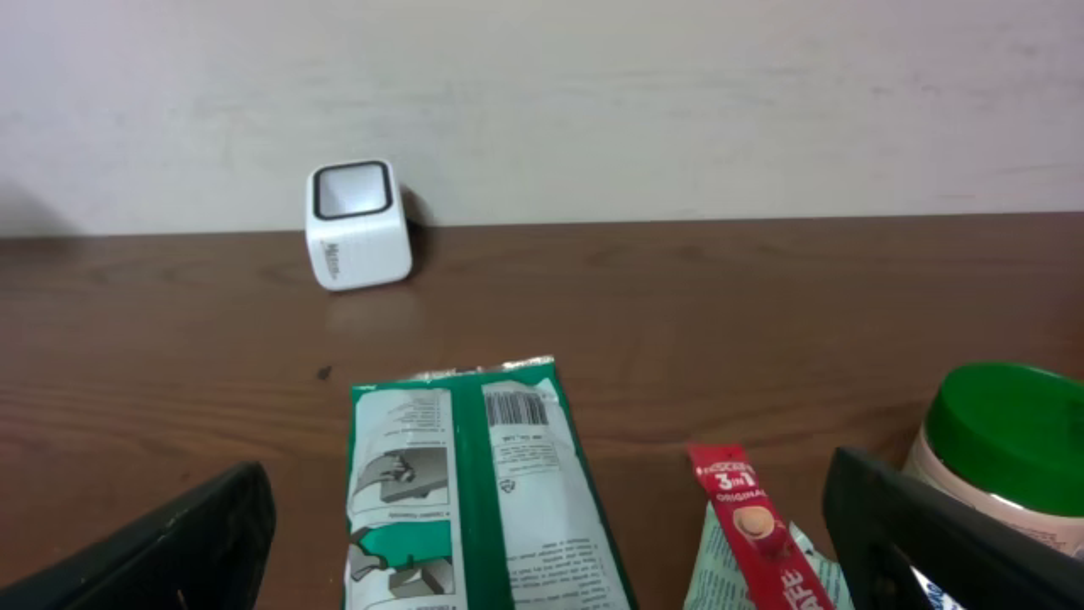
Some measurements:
Q1. Before the grasp: does the white barcode scanner near x=356, y=219 fit within a 17 cm grip aperture? Write 1 for yes and 0 for no.
A1. 1

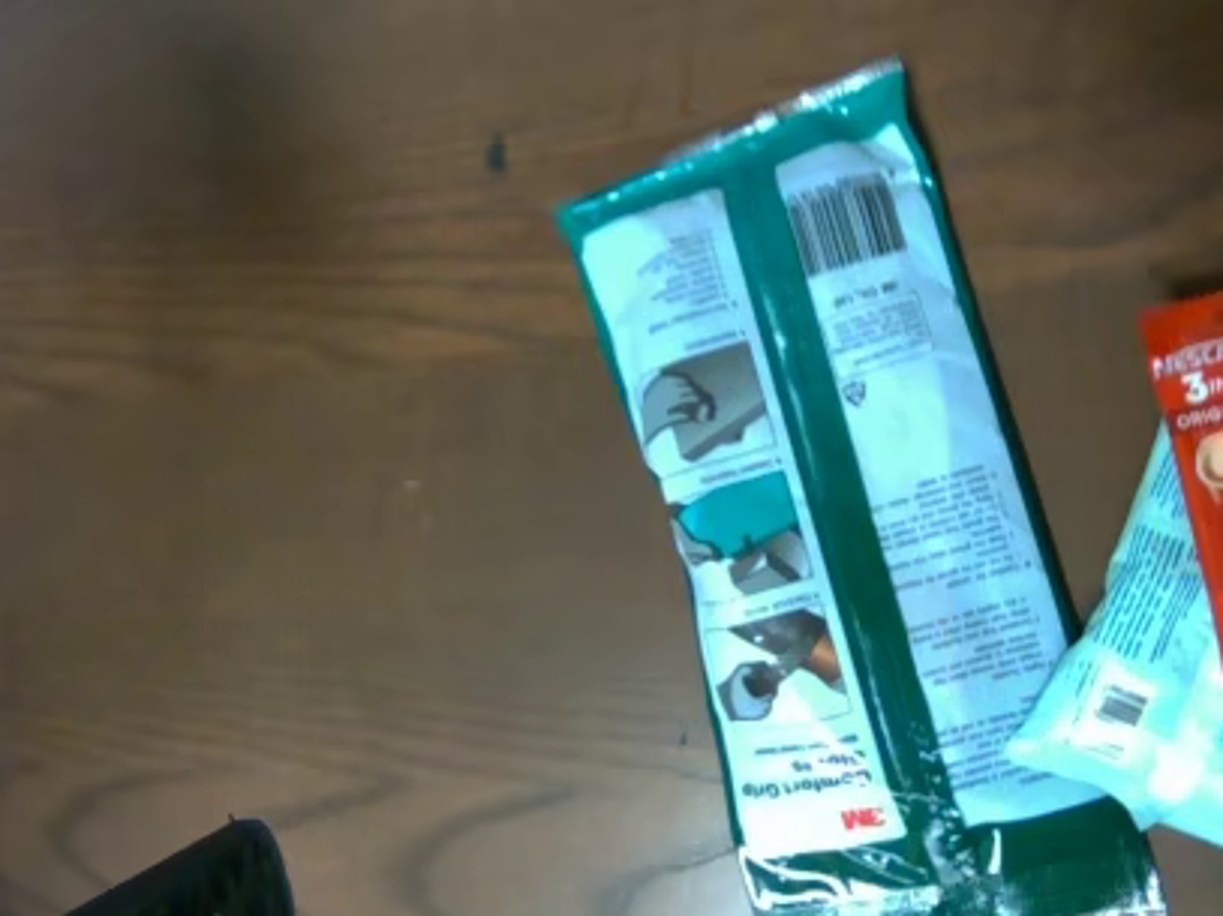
Q2. Before the grasp: does the barcode near x=845, y=226 fit within a 7 cm grip aperture? Write 1 for yes and 0 for no.
A2. 1

